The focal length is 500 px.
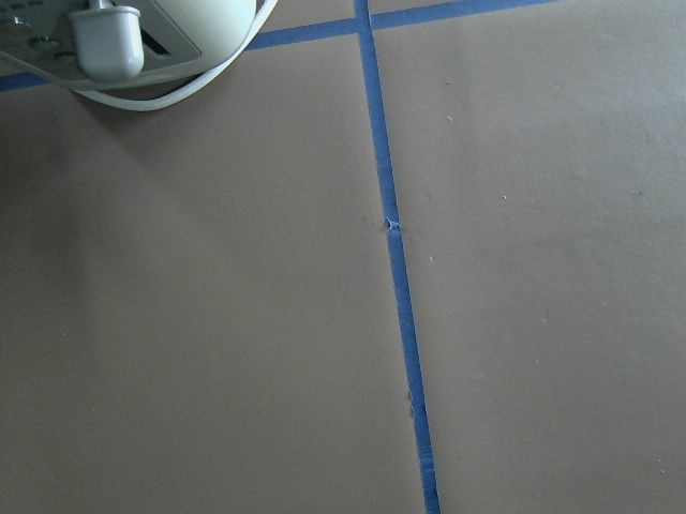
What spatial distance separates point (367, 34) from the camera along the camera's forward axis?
1.076 ft

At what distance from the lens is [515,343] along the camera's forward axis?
34.0 cm

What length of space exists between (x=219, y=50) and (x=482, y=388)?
27.3 cm

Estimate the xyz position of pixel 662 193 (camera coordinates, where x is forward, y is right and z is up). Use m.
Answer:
(0.331, 0.213, 0.044)

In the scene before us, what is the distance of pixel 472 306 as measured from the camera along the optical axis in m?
0.339

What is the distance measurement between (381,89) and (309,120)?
0.052 m

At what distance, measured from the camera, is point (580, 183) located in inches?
13.06

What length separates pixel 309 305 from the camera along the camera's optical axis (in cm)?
34.1

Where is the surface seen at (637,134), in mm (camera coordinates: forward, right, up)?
(329, 194, 83)

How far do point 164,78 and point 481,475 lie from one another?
0.339 metres

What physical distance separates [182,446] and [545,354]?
0.259 m

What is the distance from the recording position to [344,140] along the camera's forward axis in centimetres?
33.3

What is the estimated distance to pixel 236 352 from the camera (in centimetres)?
34.5

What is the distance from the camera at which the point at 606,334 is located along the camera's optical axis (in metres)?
0.338

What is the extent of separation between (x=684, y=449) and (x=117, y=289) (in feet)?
1.334

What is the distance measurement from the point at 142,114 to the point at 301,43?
11.7 cm

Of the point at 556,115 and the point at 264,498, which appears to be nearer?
the point at 556,115

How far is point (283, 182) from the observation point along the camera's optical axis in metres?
0.336

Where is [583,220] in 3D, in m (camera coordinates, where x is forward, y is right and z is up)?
(0.334, 0.161, 0.027)
